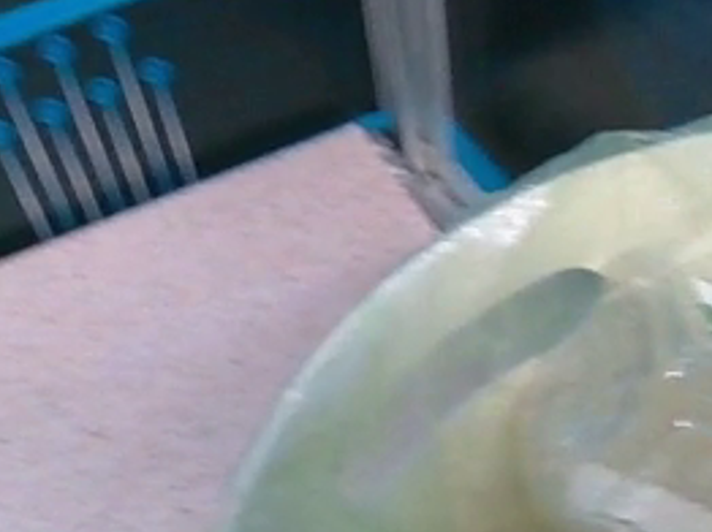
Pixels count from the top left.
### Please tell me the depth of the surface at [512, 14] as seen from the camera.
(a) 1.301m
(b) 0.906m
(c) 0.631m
c

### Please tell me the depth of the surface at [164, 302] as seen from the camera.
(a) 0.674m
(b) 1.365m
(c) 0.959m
a

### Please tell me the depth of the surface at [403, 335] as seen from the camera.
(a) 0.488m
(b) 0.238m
b

